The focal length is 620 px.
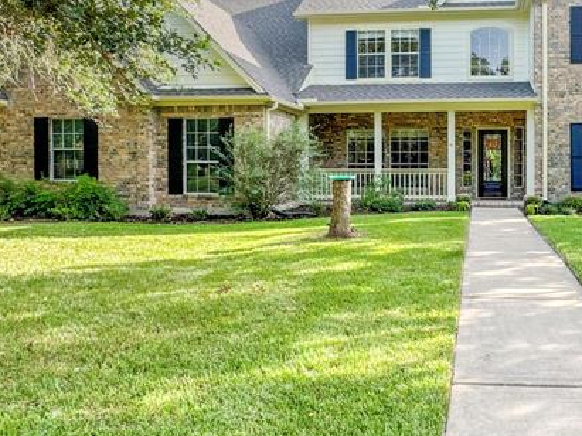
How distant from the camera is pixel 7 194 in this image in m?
16.0

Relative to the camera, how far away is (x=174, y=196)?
628 inches

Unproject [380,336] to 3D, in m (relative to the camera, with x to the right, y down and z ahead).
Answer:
(0.69, 0.85, 4.52)

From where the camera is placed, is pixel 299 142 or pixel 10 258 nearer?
pixel 10 258

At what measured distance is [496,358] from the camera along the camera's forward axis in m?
3.94

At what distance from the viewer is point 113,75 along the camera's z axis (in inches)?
260

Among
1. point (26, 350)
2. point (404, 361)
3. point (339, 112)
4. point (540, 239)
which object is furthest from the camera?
point (339, 112)

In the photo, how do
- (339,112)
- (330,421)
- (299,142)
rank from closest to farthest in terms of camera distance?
(330,421) < (299,142) < (339,112)

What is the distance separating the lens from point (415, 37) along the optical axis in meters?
15.7

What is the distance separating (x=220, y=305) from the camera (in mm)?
5828

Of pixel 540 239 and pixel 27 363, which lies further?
pixel 540 239

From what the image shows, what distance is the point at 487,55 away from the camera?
50.1 ft

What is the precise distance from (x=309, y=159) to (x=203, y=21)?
4.54 m

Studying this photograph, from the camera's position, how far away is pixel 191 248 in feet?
31.6

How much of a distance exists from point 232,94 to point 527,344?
11510 mm

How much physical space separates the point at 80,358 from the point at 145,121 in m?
11.8

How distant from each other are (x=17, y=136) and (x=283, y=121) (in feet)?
21.5

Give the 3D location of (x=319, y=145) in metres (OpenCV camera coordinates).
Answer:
(0.87, -1.94, 16.15)

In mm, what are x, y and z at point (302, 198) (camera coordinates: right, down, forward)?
(389, -482, 14321)

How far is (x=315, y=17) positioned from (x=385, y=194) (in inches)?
209

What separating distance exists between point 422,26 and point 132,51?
36.0ft

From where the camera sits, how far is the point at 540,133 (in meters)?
14.3

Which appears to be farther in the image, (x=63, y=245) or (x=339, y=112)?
(x=339, y=112)
